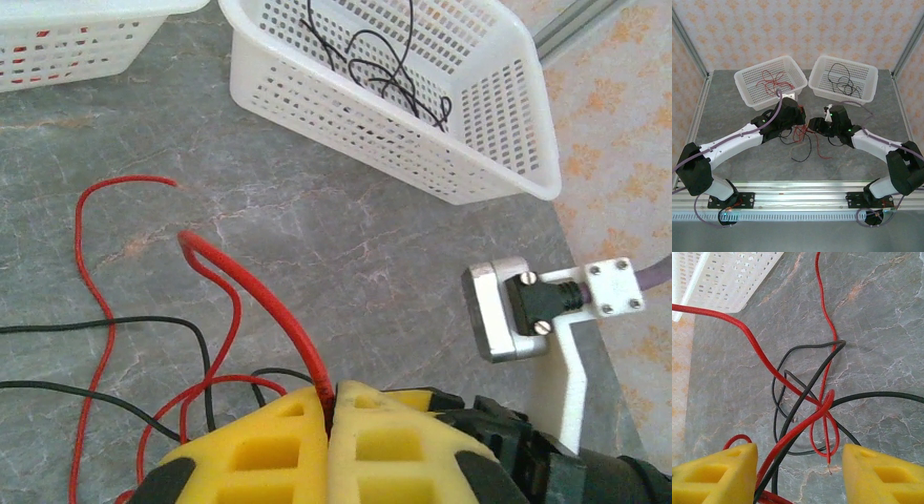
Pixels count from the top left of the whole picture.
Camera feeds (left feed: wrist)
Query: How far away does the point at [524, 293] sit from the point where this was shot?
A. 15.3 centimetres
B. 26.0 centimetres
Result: A
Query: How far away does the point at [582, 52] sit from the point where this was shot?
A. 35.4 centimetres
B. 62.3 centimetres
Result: B
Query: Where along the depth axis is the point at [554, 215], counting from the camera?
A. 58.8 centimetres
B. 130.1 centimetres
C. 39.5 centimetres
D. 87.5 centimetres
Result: A
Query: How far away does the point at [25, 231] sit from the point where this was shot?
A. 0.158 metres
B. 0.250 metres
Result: B
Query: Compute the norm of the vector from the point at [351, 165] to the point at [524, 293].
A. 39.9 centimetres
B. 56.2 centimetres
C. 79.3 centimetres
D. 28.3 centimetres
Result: D
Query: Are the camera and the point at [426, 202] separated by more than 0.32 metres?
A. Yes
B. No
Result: A
